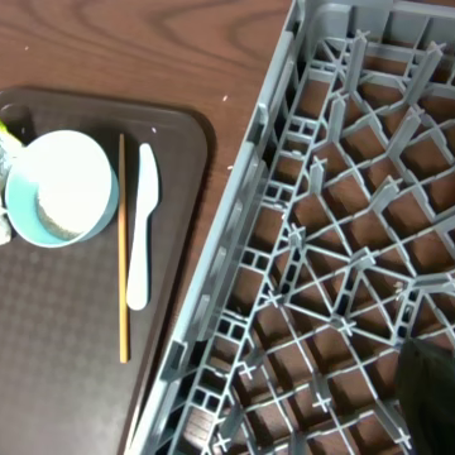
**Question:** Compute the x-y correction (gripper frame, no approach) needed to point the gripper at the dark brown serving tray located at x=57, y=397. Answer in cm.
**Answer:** Left: 13.4 cm and down: 26.3 cm.

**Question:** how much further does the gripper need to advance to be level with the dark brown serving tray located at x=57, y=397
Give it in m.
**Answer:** Approximately 0.235 m.

